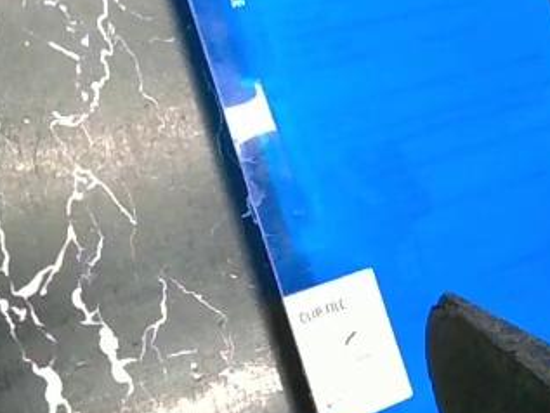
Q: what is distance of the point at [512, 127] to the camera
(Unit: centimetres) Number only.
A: 46.5
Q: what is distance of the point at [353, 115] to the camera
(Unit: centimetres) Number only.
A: 42.8
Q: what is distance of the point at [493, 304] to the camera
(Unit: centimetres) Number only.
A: 44.0
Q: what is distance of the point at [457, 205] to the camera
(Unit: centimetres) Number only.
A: 44.1
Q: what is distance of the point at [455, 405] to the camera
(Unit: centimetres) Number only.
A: 13.4
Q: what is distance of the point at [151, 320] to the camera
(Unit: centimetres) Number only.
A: 37.5
